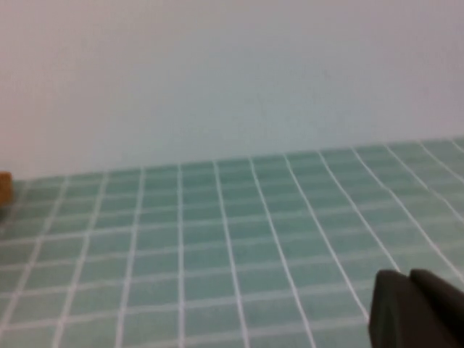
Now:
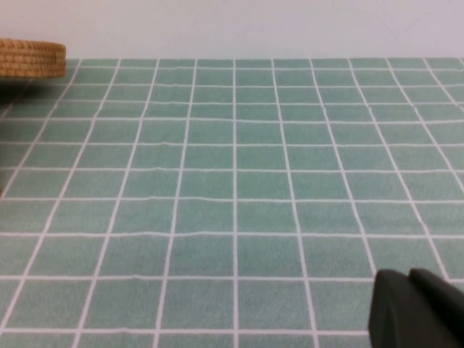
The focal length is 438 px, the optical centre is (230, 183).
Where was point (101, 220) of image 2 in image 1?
[43, 347]
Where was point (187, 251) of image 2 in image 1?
out of view
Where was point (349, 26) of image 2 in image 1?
[280, 125]
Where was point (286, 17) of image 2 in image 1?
[222, 123]
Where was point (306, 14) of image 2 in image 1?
[239, 119]
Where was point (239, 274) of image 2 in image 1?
out of view
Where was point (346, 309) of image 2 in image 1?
out of view
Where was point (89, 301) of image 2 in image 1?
out of view
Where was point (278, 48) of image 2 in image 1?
[218, 150]
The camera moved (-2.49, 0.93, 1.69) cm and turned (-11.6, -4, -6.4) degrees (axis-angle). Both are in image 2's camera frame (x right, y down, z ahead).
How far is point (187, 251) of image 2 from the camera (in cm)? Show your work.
Same point in image 1: out of view, so can't triangulate
Estimated depth ≈ 32.2 cm
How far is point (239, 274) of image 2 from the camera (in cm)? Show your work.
Same point in image 1: out of view, so can't triangulate
Estimated depth ≈ 30.7 cm
